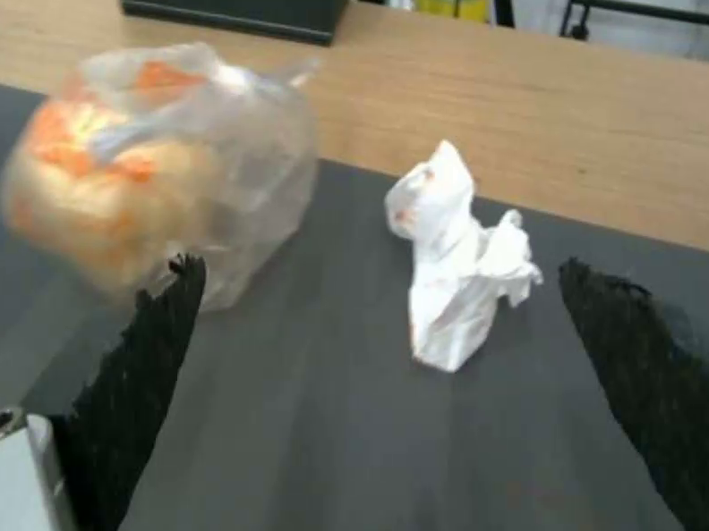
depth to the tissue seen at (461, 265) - 185 millimeters
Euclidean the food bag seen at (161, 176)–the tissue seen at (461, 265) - 121 millimeters
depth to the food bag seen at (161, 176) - 153 millimeters
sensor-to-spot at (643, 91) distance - 386 millimeters
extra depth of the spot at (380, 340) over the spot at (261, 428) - 30 millimeters
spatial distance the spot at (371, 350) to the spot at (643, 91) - 349 millimeters
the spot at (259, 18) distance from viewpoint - 391 millimeters
